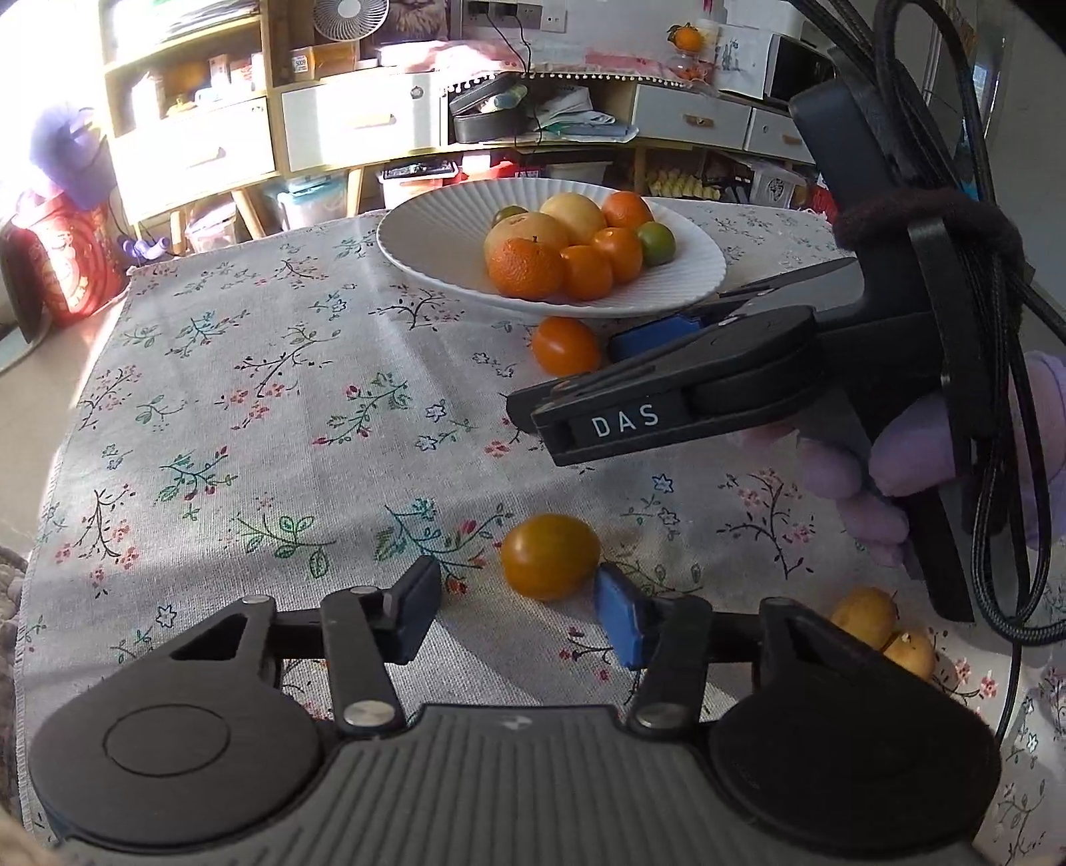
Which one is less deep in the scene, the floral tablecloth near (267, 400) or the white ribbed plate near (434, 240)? The floral tablecloth.
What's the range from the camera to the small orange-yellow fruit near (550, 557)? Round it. Approx. 15 centimetres.
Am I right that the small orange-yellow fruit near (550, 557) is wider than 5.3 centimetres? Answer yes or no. No.
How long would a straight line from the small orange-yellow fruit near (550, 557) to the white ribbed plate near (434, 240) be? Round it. Approx. 23 centimetres.
